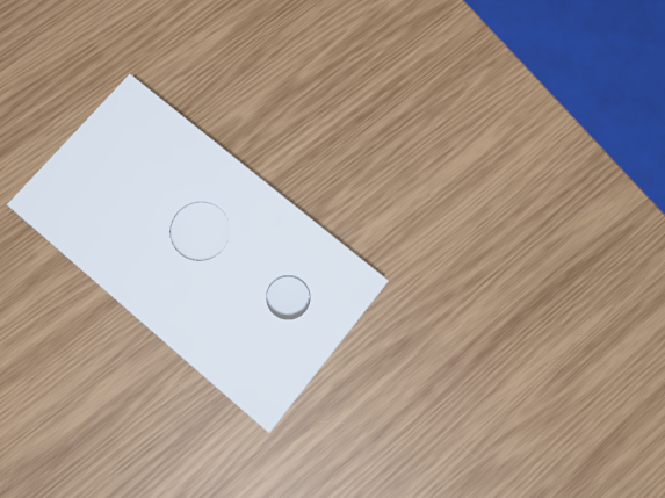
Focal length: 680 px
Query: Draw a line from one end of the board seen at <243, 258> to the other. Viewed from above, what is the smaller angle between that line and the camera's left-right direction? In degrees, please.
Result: 39°
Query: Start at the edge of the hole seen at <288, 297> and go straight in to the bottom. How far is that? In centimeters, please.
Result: 1.0 cm
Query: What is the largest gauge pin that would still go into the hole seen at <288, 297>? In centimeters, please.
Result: 2.3 cm
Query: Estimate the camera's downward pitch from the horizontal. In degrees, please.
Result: 80°
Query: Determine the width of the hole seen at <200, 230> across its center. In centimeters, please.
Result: 3.2 cm
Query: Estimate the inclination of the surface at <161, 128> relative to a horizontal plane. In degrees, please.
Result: 0°
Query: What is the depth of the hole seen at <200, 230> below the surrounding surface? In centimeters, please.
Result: 0.3 cm
